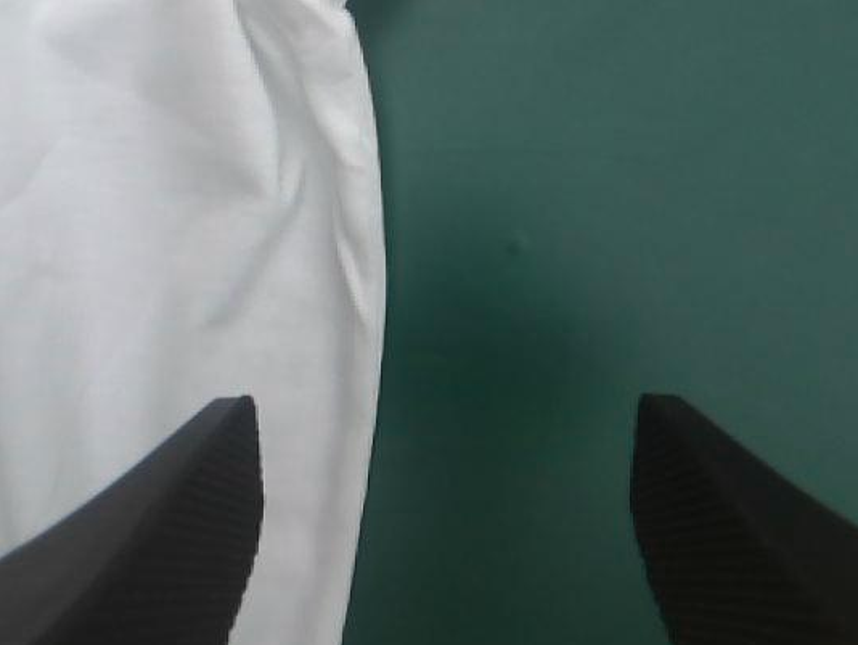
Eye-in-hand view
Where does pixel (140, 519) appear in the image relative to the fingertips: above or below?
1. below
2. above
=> 1
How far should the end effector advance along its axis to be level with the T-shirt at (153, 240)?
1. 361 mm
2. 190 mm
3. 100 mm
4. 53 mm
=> 3
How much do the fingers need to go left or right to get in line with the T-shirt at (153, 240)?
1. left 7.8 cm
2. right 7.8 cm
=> 1
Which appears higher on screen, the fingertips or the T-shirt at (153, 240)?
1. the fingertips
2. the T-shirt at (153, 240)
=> 2
